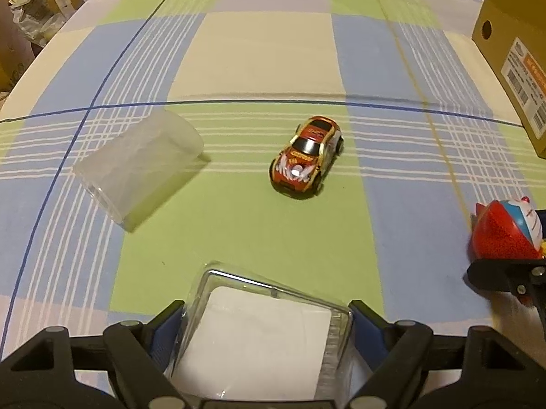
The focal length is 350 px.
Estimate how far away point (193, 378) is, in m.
0.121
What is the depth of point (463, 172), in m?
0.222
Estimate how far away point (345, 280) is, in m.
0.181
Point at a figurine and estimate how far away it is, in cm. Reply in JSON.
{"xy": [507, 228], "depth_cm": 15.0}
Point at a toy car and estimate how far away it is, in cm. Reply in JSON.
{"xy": [300, 168], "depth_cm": 20.1}
